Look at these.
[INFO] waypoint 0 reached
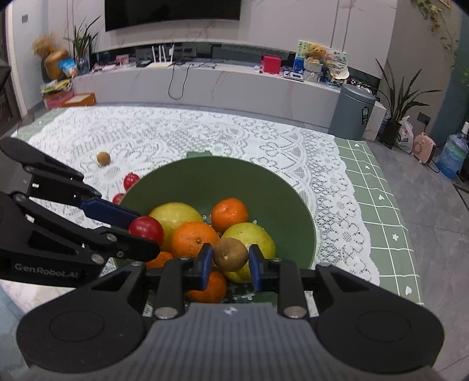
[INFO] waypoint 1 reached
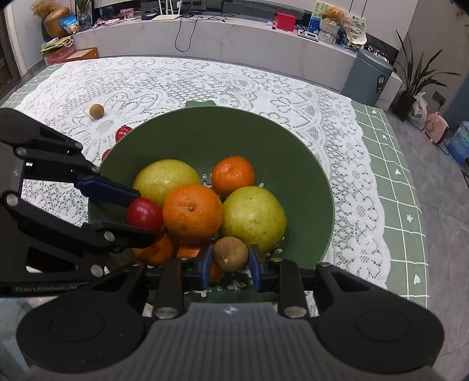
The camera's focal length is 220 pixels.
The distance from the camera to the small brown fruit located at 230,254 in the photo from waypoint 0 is fourteen centimetres.
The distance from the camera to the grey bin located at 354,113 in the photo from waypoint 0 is one hundred fifteen centimetres.
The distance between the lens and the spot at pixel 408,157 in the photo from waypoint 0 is one hundred thirty-nine centimetres.
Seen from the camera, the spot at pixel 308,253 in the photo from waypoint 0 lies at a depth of nineteen centimetres.
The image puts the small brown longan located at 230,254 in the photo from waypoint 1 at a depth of fourteen centimetres.
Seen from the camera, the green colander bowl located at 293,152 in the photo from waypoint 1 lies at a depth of twenty-one centimetres.
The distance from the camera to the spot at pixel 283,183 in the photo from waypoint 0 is twenty-four centimetres.
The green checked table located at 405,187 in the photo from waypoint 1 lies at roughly thirty centimetres from the camera.
